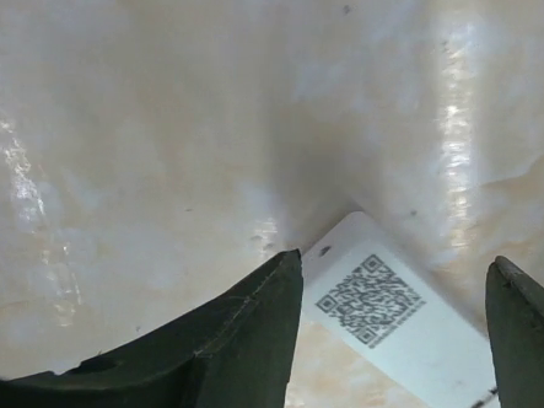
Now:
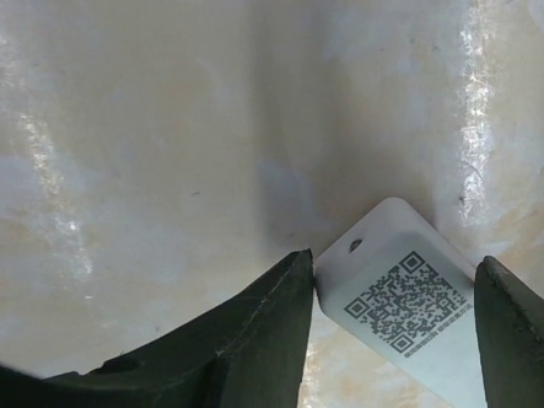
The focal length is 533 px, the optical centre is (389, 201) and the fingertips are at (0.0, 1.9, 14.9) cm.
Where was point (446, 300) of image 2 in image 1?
[402, 297]
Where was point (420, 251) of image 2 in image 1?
[379, 254]
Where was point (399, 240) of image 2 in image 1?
[362, 246]
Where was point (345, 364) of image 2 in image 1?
[319, 360]
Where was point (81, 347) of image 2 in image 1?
[86, 345]
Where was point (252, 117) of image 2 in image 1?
[235, 146]
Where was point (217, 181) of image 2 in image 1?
[207, 198]
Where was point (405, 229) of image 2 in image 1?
[367, 237]
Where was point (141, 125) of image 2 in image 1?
[145, 154]
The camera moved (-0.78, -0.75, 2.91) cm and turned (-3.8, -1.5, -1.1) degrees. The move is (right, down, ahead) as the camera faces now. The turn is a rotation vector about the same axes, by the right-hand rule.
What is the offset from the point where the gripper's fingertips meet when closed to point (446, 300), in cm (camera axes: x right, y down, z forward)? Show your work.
In image 1: (402, 297)
Lens distortion: small
Corrected for the turn = (402, 297) rotated by (3.8, 1.5, 1.1) degrees = (414, 261)
Disparity in y = 261 − 300 = -39 px
Pixels from centre = 261 − 201 = 60 px
Depth = (focal length × move down − pixels from centre × move ahead) ÷ disparity = (533 × (-0.75) − 60 × 2.91) ÷ (-39) = (-399.75 − 174.6) ÷ (-39) = -574.35 ÷ (-39) = 14.7 cm
Right of the camera = (x − centre x) × depth ÷ focal length = (446 − 389) × 14.7 ÷ 533 = 1.6 cm
Down from the camera = (y − centre y) × depth ÷ focal length = (300 − 201) × 14.7 ÷ 533 = 2.7 cm
From the fingertips = (right, down, depth) − fingertips = (1.6, 2.7, 14.7) − (0.0, 1.9, 14.9) = (1.6, 0.8, -0.2) cm
Would closing now pinch that exact spot? yes
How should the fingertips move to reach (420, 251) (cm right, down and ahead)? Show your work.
In image 1: (379, 254)
Lens distortion: small
Corrected for the turn = (379, 254) rotated by (3.8, 1.5, 1.1) degrees = (392, 218)
Disparity in y = 218 − 251 = -33 px
Pixels from centre = 218 − 201 = 17 px
Depth = (focal length × move down − pixels from centre × move ahead) ÷ disparity = (533 × (-0.75) − 17 × 2.91) ÷ (-33) = (-399.75 − 49.47) ÷ (-33) = -449.22 ÷ (-33) = 13.6 cm
Right of the camera = (x − centre x) × depth ÷ focal length = (420 − 389) × 13.6 ÷ 533 = 0.8 cm
Down from the camera = (y − centre y) × depth ÷ focal length = (251 − 201) × 13.6 ÷ 533 = 1.3 cm
From the fingertips = (right, down, depth) − fingertips = (0.8, 1.3, 13.6) − (0.0, 1.9, 14.9) = (0.8, -0.6, -1.3) cm
Would closing now pinch that exact spot? maybe
